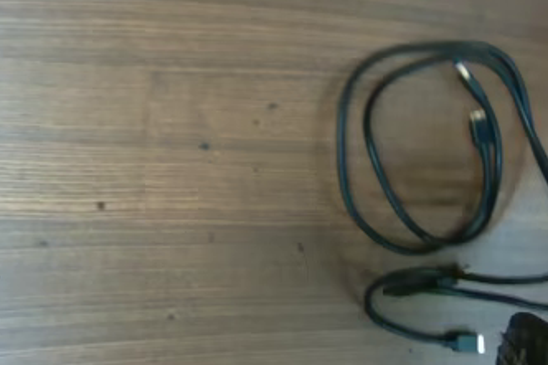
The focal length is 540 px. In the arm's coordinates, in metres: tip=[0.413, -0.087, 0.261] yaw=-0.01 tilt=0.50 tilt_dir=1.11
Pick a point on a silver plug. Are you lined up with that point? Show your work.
Silver plug: at (469, 341)
Where the gripper would land: (157, 188)
Gap right in the image ≈ 0.243 m
Gap up in the image ≈ -0.125 m
Image right, in the arm's axes = (cos(yaw), sin(yaw)) = (cos(-0.01), sin(-0.01)) = (1.000, -0.010)
Image up, in the arm's axes = (-sin(yaw), cos(yaw)) = (0.010, 1.000)
Move = gap right × image right + gap up × image up = 0.243 × (1.000, -0.010) + (-0.125) × (0.010, 1.000) = (0.242, -0.127) m
New position = tip + move = (0.413, -0.087) + (0.242, -0.127) = (0.655, -0.214) m
Distance to move = √(0.242² + (-0.127)²) = 0.273 m
Lined up (within 0.02 m)? 0.273 ≥ 0.02, so no
